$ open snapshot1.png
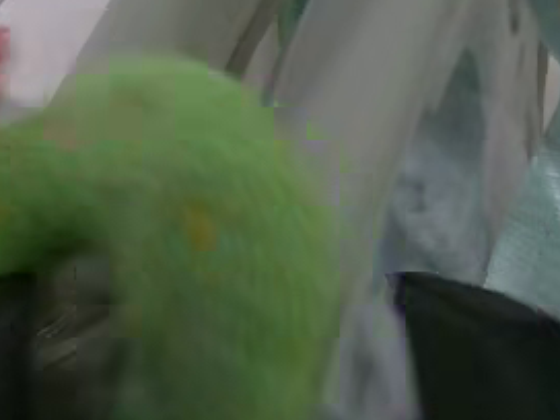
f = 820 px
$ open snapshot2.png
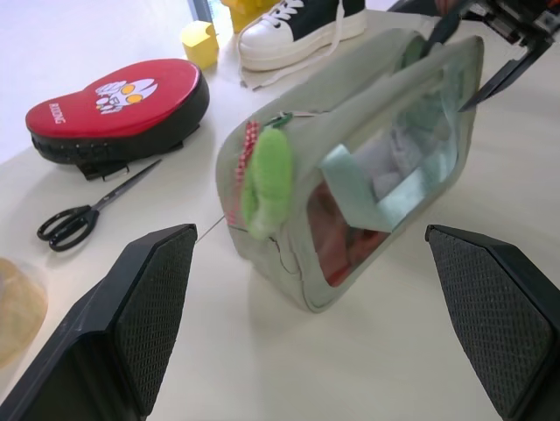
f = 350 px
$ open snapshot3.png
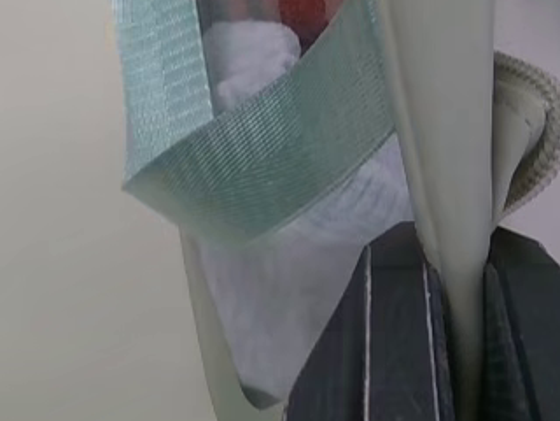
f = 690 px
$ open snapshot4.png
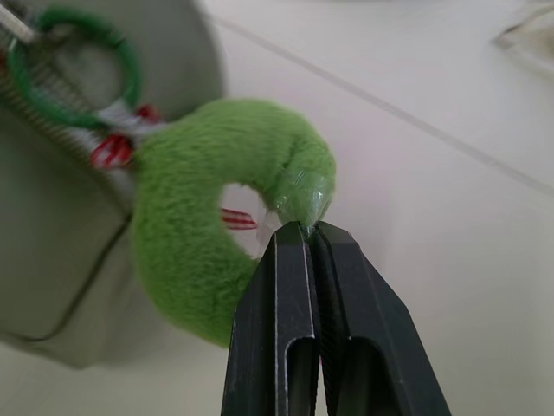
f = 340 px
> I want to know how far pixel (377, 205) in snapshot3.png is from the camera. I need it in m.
0.124
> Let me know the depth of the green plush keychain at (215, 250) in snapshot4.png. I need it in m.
0.094
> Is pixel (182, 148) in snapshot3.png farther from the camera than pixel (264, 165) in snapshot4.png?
Yes.
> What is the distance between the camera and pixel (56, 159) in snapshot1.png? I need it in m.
0.084
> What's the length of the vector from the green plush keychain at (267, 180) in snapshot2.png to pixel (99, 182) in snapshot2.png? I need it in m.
0.356
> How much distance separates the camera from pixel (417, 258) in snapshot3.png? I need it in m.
0.077
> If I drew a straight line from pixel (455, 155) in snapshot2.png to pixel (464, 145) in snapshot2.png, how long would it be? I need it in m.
0.014
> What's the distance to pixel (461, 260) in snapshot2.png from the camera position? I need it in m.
0.086
